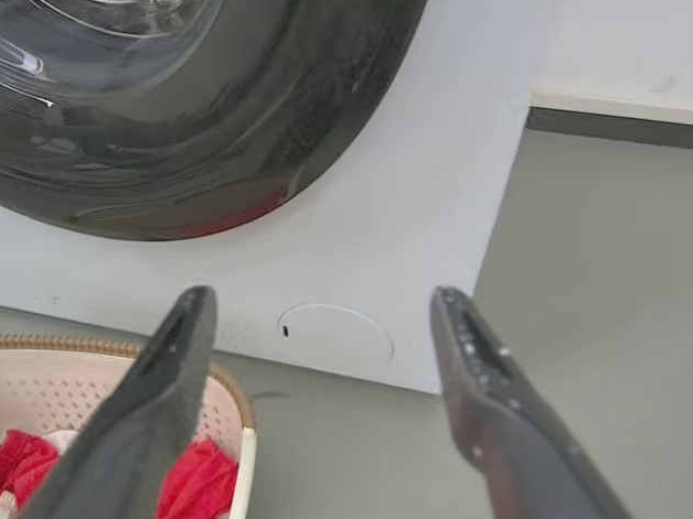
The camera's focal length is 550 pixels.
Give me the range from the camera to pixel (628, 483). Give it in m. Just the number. 0.537
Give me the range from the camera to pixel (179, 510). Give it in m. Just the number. 0.438
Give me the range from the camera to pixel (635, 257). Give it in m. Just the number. 0.767
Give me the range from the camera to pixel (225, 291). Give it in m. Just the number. 0.520
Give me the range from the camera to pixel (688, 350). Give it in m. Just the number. 0.653
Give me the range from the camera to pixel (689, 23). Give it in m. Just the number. 0.804
